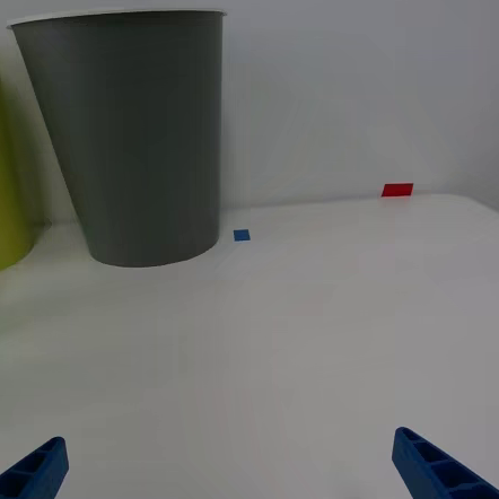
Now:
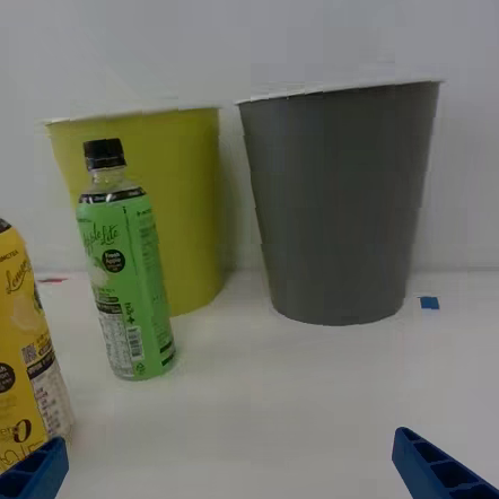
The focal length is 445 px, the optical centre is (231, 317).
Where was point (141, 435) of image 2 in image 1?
out of view
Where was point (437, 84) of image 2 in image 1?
[220, 15]
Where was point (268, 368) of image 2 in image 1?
[87, 317]
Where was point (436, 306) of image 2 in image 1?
[247, 239]
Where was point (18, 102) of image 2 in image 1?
out of view
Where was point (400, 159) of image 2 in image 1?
[192, 92]
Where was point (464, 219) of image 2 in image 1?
[265, 155]
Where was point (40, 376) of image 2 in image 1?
out of view
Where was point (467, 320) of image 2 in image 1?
[274, 247]
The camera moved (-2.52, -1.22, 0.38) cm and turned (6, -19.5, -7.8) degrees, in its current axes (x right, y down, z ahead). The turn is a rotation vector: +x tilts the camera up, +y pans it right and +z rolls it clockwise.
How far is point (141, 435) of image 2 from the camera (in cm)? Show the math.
Same point in image 1: out of view, so can't triangulate
Depth by eye: about 33.4 cm
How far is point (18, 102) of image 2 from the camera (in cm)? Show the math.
Same point in image 1: out of view, so can't triangulate
Depth by eye: about 64.5 cm
